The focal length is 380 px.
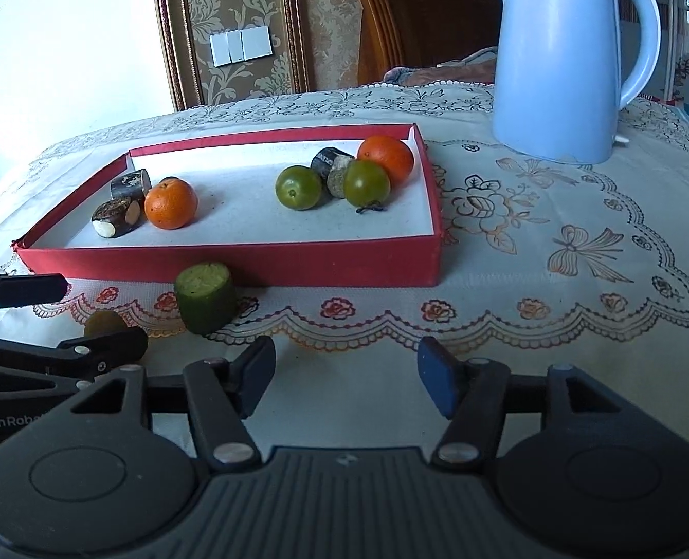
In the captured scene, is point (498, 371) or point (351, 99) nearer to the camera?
point (498, 371)

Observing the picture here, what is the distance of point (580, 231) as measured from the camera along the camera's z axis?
235 millimetres

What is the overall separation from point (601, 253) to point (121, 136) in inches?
27.95

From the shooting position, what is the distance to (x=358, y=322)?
19.3 cm

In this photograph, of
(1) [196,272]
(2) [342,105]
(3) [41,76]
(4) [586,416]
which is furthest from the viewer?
(3) [41,76]

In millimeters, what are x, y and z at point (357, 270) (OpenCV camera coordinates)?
(7, -5, 203)

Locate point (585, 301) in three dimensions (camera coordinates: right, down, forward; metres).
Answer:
(0.133, 0.015, 0.182)

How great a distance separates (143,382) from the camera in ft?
0.258

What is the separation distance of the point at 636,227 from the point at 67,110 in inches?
44.33

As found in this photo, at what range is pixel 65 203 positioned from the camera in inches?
11.24

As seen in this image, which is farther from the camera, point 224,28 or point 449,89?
point 224,28

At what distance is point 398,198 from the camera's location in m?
0.283

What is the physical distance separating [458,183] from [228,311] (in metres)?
0.213

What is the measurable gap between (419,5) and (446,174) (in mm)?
1160

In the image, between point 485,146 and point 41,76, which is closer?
point 485,146

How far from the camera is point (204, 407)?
0.073m

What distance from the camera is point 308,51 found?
3.371 feet

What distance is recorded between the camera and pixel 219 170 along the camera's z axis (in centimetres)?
36.3

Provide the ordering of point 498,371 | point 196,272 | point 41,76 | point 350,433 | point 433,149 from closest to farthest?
1. point 498,371
2. point 350,433
3. point 196,272
4. point 433,149
5. point 41,76

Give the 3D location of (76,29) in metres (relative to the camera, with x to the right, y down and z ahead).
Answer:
(-0.668, -0.600, 0.617)

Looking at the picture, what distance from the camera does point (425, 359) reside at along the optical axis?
0.378ft

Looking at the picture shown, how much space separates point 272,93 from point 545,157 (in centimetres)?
87.5

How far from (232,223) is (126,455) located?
0.793 feet
